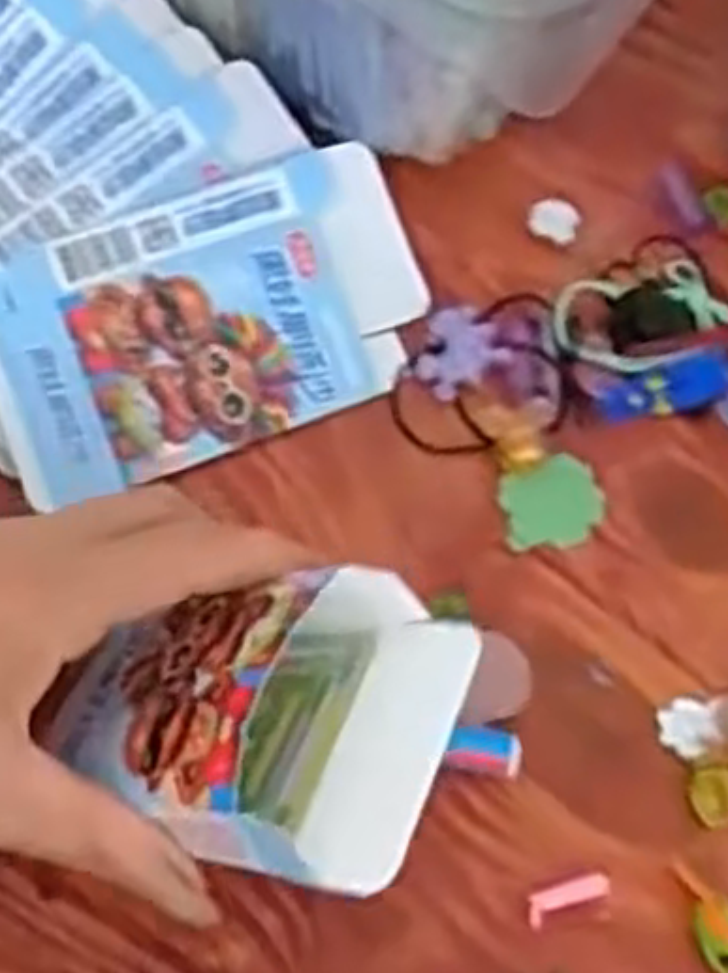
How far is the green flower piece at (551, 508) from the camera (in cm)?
42.7
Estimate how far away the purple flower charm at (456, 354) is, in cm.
44.6
